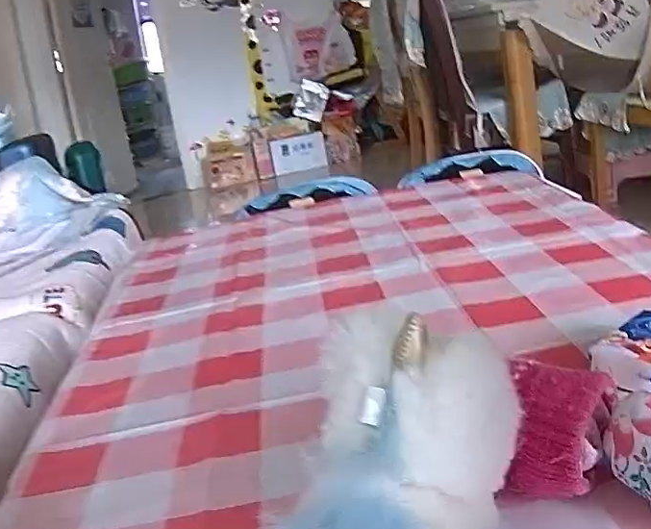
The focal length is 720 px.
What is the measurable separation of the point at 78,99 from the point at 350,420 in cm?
458.2

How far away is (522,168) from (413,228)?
382 mm

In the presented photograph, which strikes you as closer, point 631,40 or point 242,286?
point 242,286

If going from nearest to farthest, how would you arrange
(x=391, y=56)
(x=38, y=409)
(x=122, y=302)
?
(x=122, y=302) < (x=38, y=409) < (x=391, y=56)

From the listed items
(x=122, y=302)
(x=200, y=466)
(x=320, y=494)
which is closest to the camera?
(x=320, y=494)

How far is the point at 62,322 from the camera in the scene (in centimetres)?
113.3

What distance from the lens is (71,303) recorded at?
120.6 cm

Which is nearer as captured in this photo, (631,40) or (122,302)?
(122,302)

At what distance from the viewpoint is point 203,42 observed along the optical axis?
13.574 ft

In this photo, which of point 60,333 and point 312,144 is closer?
point 60,333

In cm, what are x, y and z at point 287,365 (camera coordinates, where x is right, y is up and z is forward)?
(-2.9, -7.4, 52.7)

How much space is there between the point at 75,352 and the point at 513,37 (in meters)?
1.583

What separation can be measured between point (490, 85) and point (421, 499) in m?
2.341

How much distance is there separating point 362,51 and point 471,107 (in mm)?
2101

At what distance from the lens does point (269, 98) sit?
4247mm

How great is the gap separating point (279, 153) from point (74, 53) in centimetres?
160.3

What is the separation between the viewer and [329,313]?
2.009ft

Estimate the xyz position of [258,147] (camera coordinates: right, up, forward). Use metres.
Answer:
(-0.397, 0.688, 4.152)

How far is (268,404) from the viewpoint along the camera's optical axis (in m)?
0.471

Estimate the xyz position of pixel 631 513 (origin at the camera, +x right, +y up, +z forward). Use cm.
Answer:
(13.9, -11.0, 29.0)

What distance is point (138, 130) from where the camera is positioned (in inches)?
209.77

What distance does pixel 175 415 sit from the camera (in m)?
0.482

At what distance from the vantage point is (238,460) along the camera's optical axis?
40.8 cm
